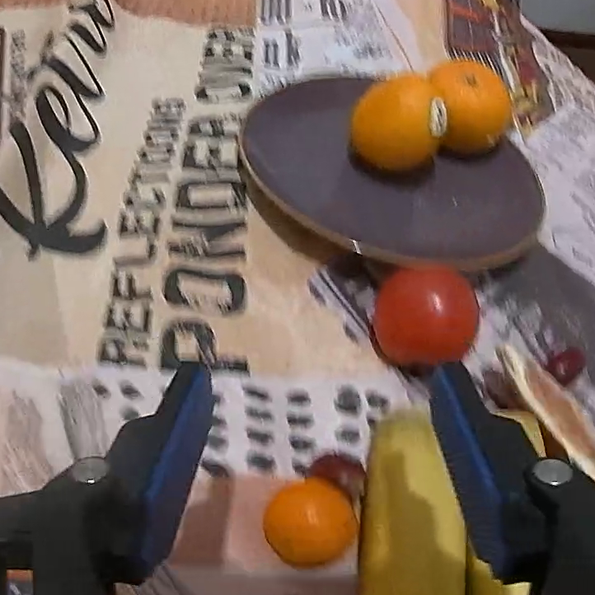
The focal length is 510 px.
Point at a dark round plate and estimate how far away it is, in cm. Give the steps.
Location: (406, 208)
Edges: (249, 113), (536, 245)
Apparent size = √((536 - 249)² + (245 - 113)²) = 316 px
Physical size ≈ 18.9 cm
Depth = focal length · physical size / apparent size = 510 · 18.9 / 316 = 30.5 cm
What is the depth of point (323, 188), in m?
0.290
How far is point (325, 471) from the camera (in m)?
0.175
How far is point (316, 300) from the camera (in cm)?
24.5
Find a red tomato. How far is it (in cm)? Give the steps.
Location: (427, 316)
Edges: (371, 317), (480, 317)
Apparent size = 480 - 371 = 109 px
Physical size ≈ 4.8 cm
Depth = focal length · physical size / apparent size = 510 · 4.8 / 109 = 22.5 cm
